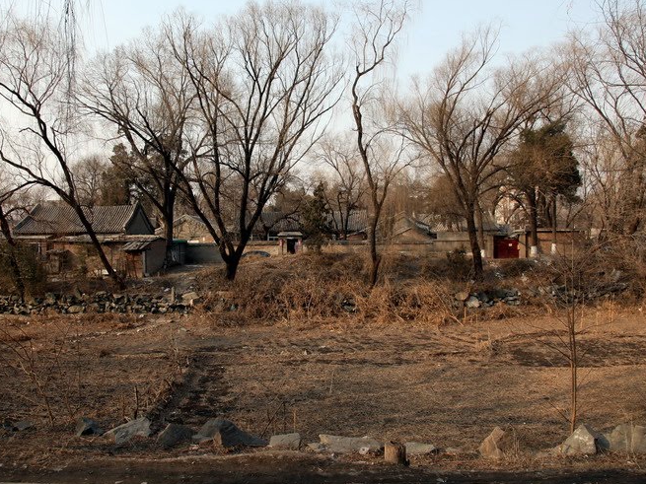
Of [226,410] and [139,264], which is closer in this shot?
[226,410]

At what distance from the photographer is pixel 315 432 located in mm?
8096

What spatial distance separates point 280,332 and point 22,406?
36.2 ft

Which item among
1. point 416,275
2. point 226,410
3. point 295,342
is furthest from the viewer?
point 416,275

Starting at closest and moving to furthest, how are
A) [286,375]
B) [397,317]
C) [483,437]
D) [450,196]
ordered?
1. [483,437]
2. [286,375]
3. [397,317]
4. [450,196]

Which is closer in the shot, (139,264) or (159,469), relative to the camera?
(159,469)

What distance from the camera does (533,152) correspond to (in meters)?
28.0

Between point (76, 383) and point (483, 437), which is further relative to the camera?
point (76, 383)

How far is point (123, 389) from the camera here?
10.6 metres

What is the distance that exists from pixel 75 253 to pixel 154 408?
65.0 ft

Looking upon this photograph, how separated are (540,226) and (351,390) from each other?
127 feet

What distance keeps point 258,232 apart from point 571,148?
30246 millimetres

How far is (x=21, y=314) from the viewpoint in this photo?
22.8 metres

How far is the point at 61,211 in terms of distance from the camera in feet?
124

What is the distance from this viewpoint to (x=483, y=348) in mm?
15418

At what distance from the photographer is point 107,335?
18.8 meters

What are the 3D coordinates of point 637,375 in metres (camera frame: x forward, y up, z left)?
(12.04, -2.80, -6.62)

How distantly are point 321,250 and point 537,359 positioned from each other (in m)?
16.6

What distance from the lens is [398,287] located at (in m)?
22.1

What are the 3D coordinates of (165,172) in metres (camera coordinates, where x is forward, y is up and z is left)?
(26.55, 3.34, 7.52)

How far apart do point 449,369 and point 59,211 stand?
3303cm

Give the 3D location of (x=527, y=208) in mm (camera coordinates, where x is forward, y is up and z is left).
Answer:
(35668, 2100, -12778)

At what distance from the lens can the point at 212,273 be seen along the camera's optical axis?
25947 millimetres
